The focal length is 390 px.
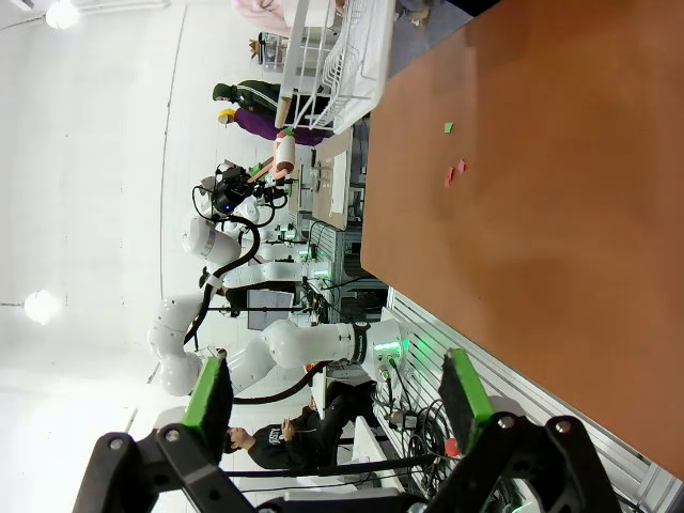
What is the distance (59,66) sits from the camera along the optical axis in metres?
2.85

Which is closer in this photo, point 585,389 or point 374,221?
point 585,389

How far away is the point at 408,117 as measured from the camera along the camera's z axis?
3.327 ft

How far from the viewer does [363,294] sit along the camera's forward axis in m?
2.54

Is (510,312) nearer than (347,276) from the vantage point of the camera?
Yes

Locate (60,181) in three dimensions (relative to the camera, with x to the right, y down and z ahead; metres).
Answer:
(-2.820, -0.829, 3.079)

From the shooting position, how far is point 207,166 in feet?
11.44

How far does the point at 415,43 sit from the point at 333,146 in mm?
1041

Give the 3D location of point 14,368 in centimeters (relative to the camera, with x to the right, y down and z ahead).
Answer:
(-335.7, 106.4, 281.8)

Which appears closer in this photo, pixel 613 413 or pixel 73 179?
pixel 613 413

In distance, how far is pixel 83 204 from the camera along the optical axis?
3193 millimetres

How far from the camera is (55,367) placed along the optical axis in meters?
3.02

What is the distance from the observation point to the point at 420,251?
3.032ft

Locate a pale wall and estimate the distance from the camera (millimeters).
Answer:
(97, 160), 3166 millimeters

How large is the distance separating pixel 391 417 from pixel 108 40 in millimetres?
4188

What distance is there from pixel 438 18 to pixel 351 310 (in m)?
2.05

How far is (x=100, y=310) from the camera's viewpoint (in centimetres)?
339.1

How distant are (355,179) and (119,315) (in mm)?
2853
